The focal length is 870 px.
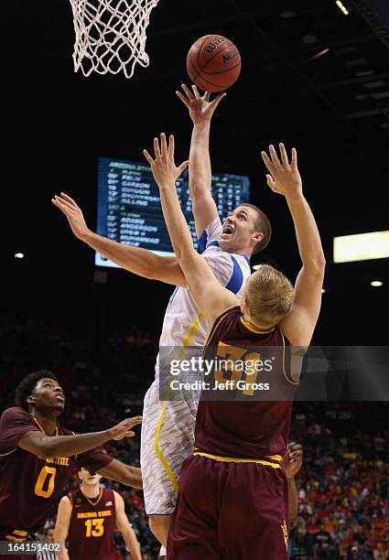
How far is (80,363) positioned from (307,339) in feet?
41.4

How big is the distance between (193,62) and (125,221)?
678 centimetres

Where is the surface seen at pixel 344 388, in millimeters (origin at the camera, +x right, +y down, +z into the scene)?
(2909, 2102, 16953)

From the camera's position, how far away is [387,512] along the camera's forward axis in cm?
1349

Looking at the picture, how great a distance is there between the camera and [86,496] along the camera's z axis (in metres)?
7.08

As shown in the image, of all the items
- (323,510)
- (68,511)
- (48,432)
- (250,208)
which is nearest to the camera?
(250,208)

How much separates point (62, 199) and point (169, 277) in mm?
603

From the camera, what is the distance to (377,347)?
59.3 ft

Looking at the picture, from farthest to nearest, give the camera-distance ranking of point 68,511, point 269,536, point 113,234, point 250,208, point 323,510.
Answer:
point 323,510 > point 113,234 > point 68,511 > point 250,208 > point 269,536

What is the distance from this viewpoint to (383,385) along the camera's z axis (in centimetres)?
1728

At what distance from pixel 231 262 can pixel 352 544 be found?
989 cm

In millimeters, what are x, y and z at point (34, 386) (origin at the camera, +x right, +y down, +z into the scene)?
(-958, 638, 5230)

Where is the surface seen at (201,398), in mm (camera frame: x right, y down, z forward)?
(26, 425, 3133)

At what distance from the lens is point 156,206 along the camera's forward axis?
11430 mm

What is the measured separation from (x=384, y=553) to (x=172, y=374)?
31.8 feet

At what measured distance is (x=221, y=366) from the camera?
3102 millimetres

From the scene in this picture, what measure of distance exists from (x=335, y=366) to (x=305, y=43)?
7.60 metres

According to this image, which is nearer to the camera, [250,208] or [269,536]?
[269,536]

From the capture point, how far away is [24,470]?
4867 mm

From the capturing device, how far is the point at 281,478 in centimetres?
306

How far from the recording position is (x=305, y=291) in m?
3.13

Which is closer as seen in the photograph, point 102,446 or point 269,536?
point 269,536
